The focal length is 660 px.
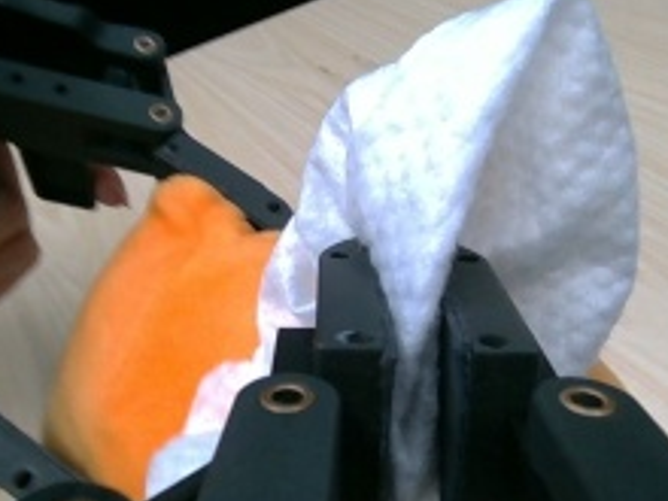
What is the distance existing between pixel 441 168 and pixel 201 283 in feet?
0.183

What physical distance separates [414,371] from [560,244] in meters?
0.036

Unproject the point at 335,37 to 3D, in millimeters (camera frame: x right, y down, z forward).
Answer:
(1, -154, 474)

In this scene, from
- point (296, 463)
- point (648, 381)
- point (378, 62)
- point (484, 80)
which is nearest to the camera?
point (296, 463)

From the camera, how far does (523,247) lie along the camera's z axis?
0.103 meters

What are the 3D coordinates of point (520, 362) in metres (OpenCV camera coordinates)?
(0.020, 0.012, 0.072)

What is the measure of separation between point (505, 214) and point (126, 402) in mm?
71

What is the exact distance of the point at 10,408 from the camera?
0.865 ft

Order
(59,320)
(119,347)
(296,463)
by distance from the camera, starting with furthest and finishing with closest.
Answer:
(59,320)
(119,347)
(296,463)

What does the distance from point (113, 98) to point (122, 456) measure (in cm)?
8.7

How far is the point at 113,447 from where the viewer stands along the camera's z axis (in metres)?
0.114

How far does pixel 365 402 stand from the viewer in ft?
0.243

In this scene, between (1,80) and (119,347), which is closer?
(119,347)

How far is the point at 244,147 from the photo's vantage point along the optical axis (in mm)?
383

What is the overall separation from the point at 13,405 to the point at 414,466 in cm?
23.0

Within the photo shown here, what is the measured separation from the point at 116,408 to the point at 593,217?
86mm

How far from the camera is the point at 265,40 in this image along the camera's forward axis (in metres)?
0.493

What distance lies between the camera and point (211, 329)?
0.116 m

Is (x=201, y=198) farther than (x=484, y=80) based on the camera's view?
Yes

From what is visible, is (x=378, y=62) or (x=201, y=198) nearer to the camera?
(x=201, y=198)

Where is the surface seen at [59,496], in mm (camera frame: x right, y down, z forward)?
(-24, 22, 58)

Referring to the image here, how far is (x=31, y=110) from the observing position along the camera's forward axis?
0.502 feet

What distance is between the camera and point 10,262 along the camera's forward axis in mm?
192
